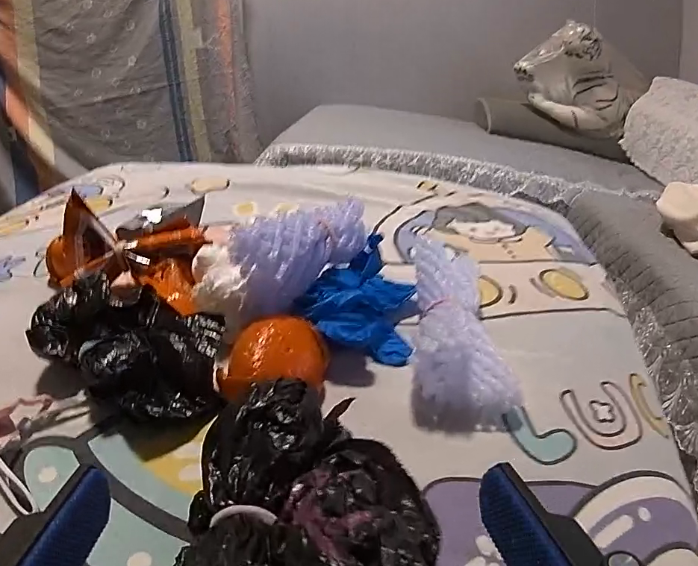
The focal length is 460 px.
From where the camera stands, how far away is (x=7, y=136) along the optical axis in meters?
1.663

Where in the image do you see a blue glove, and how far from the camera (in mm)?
(357, 307), 266 mm

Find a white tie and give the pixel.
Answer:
(242,510)

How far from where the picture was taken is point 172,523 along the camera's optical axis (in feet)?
0.506

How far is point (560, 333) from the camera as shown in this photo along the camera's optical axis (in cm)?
28.9

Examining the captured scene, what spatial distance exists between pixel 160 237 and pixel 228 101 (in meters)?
1.565

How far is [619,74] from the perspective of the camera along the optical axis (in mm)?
1735

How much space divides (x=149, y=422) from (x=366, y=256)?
6.88 inches

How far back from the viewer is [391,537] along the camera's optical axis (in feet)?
0.356

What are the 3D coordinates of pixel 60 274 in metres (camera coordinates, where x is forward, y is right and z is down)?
(0.317, -0.230, -0.013)

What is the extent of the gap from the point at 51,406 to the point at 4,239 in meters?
0.319

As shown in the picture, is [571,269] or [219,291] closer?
[219,291]

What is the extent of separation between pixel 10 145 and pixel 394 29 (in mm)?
1899

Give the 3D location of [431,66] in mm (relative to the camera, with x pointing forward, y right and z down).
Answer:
(2014, 416, -1044)

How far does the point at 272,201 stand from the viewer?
486 millimetres

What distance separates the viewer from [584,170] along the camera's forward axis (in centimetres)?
146.6

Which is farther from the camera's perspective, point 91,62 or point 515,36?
point 515,36

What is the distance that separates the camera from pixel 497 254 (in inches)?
15.35

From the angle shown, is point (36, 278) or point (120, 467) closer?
point (120, 467)
